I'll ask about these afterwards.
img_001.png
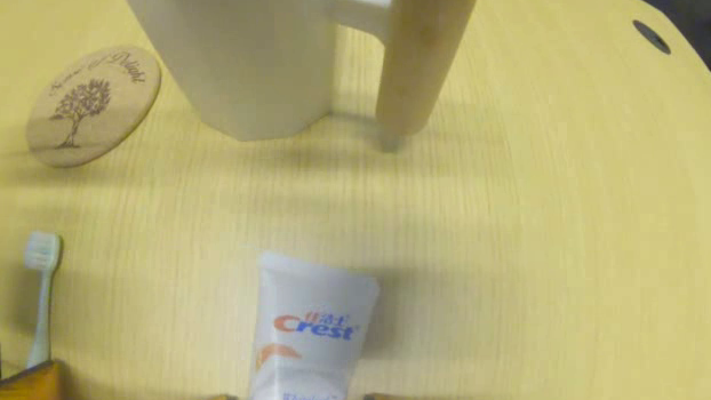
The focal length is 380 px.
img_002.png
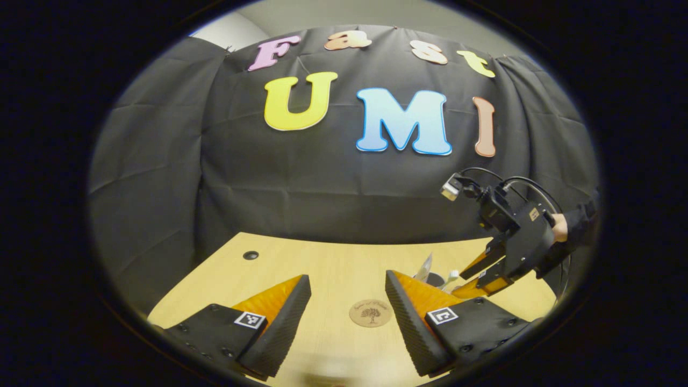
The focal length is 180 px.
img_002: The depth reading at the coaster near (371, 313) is 33 cm.
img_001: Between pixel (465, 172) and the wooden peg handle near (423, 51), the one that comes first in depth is the wooden peg handle near (423, 51).
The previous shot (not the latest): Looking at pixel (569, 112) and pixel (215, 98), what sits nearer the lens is pixel (215, 98).
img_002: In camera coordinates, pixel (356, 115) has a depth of 60 cm.
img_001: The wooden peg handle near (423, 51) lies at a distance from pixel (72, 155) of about 17 cm.
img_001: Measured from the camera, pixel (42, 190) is 14 cm away.
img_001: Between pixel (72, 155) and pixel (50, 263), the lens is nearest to pixel (50, 263).
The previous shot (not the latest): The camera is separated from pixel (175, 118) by 16 cm.
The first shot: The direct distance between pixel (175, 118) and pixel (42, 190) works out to 8 cm.
